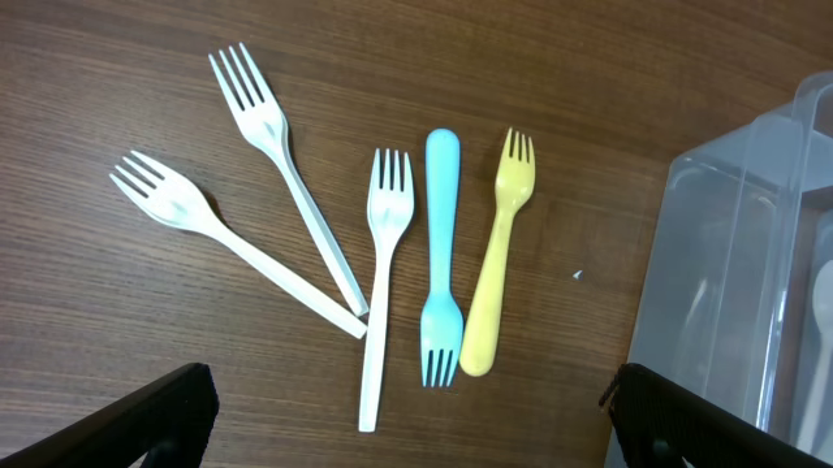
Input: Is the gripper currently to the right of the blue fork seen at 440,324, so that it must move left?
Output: no
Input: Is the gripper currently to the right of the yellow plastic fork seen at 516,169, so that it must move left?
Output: no
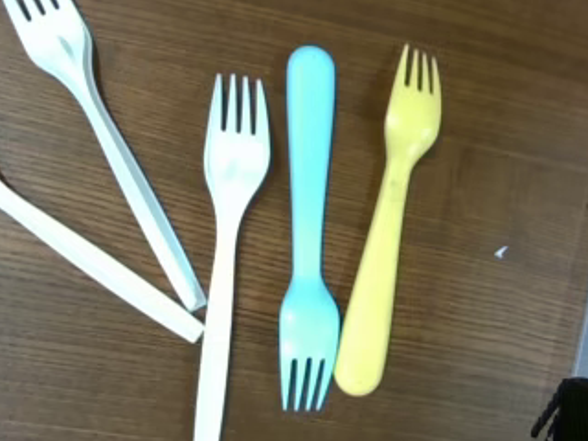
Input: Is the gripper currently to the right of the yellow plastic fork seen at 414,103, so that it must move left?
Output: no
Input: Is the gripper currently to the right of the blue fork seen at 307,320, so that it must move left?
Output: no
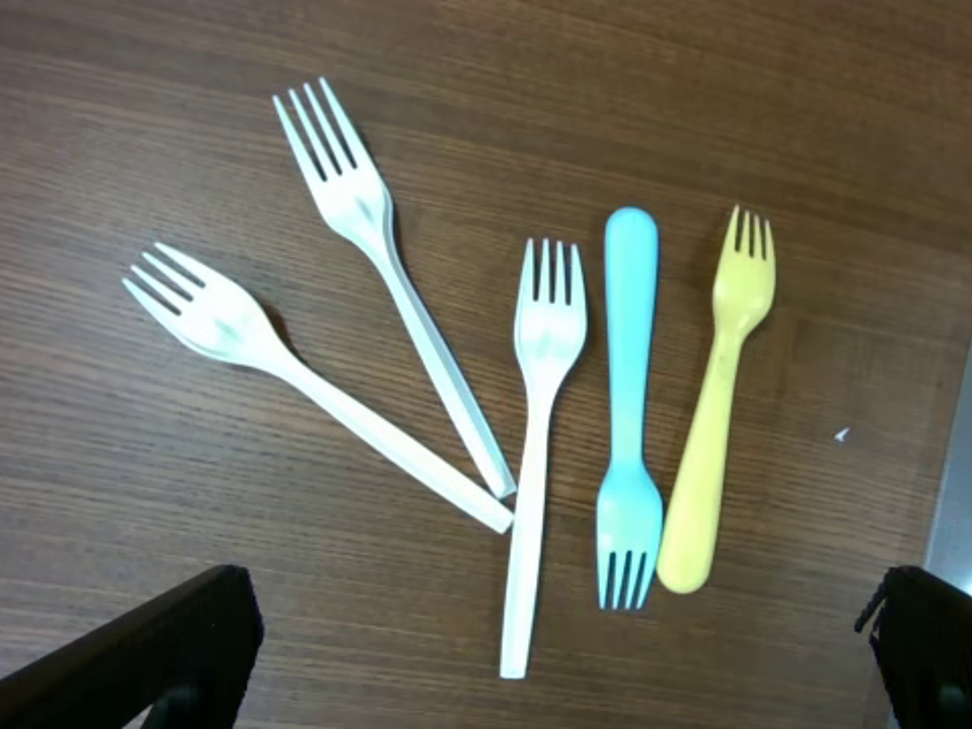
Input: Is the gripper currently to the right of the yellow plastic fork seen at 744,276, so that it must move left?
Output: no
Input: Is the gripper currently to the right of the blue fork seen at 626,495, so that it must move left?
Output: no
